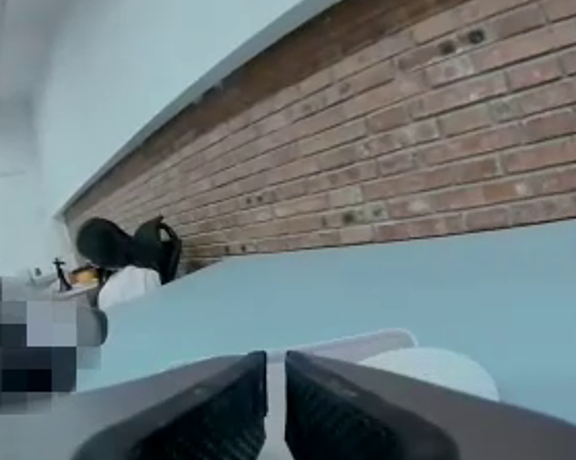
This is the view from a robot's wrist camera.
How much distance separates the camera from the point at (81, 15)? (Unit: centimeters) Answer: 155.0 cm
Let me know the depth of the point at (391, 120). (Unit: centimeters) Answer: 75.3 cm
In this picture, how far from the camera is the point at (120, 415)? (Unit: centimeters) Answer: 6.4 cm
Which is closer to the camera if you compare the point at (87, 163) and the point at (172, 91)? Answer: the point at (172, 91)
Quick one: depth of the point at (215, 77)? (Unit: centimeters) Answer: 101.7 cm
Give me the depth of the point at (517, 265). (Unit: centimeters) Answer: 46.1 cm
Report the point-to-point distance between the point at (215, 77) and the point at (81, 15). (Unit: centimeters) Answer: 150.1 cm
